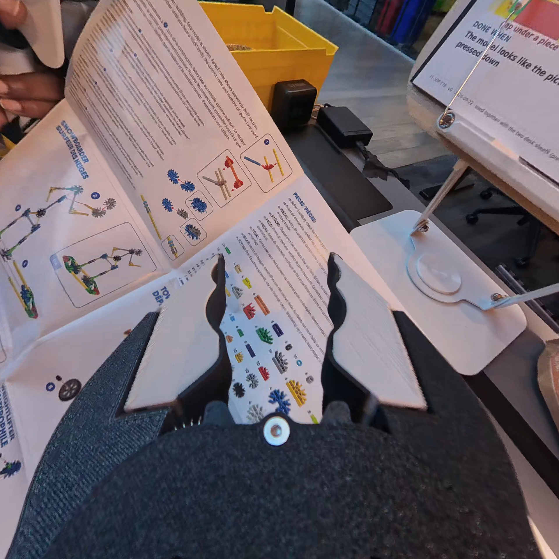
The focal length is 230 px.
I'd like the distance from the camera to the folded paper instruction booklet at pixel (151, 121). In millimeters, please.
197 millimeters

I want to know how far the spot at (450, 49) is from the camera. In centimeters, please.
20.3 centimeters

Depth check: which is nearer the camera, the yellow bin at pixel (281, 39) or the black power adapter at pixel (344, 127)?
the black power adapter

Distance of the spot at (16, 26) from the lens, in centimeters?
17.3 centimeters

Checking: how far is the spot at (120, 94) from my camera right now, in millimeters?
195 millimeters

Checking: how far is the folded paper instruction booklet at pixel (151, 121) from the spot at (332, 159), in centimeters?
32.5 centimeters

